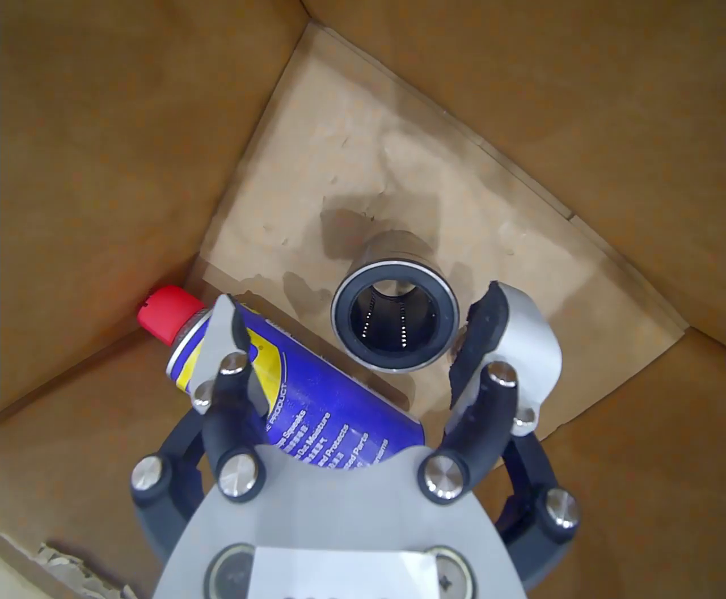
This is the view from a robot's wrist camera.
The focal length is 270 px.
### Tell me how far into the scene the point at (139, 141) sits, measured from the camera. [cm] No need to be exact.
10 centimetres

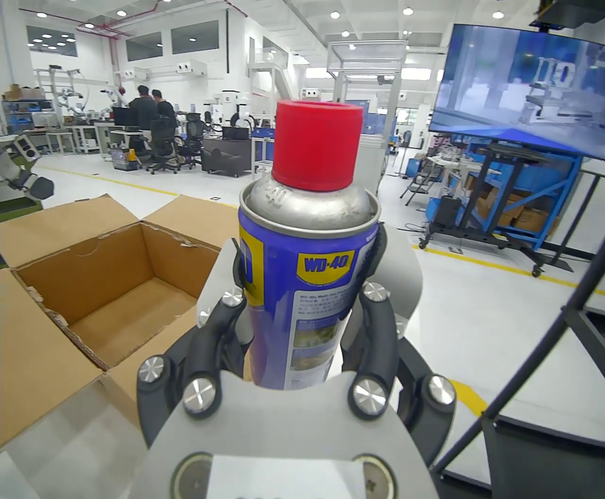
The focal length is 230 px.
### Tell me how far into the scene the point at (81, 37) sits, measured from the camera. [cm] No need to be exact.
473 centimetres

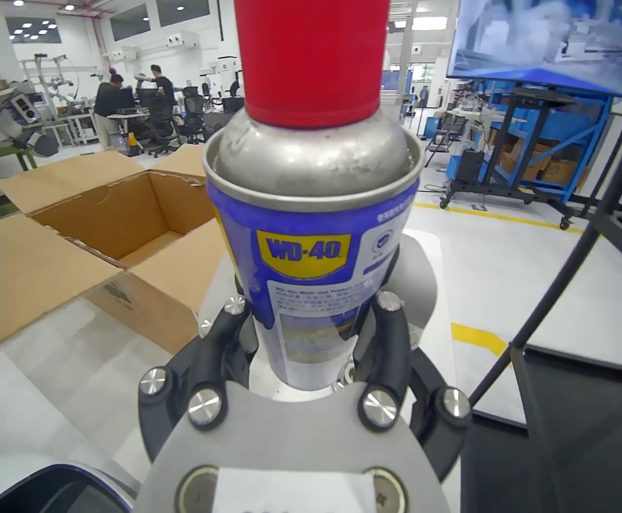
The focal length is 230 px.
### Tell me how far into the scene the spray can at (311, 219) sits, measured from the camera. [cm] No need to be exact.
5 centimetres

